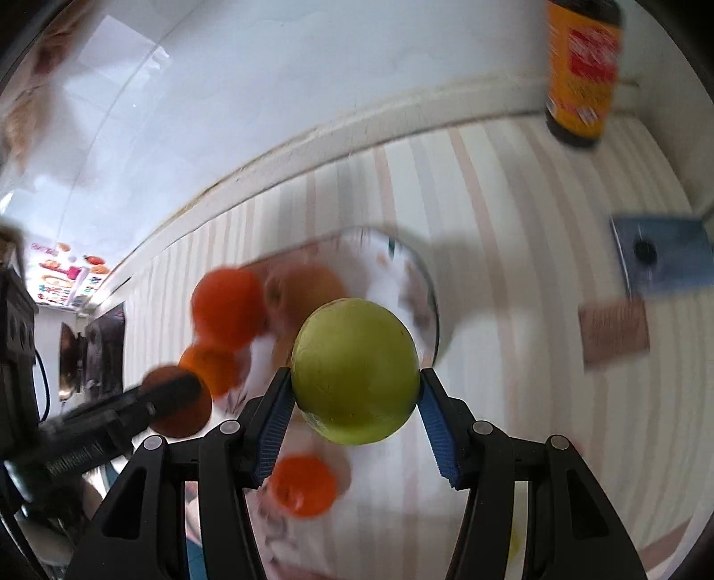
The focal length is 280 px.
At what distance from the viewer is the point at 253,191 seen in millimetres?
320

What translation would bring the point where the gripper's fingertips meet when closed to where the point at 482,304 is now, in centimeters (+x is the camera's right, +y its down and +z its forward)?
(9.5, -3.5, 6.5)

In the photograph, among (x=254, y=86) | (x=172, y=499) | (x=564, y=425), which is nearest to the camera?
(x=172, y=499)

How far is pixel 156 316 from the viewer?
400 millimetres

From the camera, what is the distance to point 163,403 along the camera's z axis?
0.395 ft

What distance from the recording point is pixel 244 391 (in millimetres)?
265

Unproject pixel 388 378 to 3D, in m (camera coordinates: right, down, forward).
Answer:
(0.012, 0.027, 0.094)

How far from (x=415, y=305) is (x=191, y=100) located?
0.913ft

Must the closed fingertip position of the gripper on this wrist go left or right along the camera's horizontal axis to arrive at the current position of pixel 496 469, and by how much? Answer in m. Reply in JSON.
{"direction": "right", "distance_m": 0.034}

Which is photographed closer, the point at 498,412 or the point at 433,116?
the point at 498,412

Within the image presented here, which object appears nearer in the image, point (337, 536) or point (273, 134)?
point (337, 536)

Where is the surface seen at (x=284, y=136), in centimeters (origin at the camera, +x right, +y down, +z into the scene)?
(-7.6, -18.0, 25.4)

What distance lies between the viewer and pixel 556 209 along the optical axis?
177mm

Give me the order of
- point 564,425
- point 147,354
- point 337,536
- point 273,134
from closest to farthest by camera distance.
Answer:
point 564,425 < point 337,536 < point 273,134 < point 147,354

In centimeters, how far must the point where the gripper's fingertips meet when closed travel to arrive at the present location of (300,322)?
7.6

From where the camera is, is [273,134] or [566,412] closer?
[566,412]

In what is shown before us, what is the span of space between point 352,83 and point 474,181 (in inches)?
5.63

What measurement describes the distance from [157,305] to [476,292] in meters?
0.49

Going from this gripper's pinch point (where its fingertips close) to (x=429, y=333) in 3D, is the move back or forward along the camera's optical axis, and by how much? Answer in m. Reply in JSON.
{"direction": "forward", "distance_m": 0.056}

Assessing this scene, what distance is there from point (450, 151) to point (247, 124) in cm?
20.5

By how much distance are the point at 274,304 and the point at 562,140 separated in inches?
11.91

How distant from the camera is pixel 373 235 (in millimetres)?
212

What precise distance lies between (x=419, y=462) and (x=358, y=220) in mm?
220

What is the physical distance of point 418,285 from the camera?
0.19 meters

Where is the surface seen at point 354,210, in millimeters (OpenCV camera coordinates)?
(-1, -90, 258)

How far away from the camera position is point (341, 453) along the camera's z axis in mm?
219

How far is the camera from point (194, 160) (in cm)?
25.7
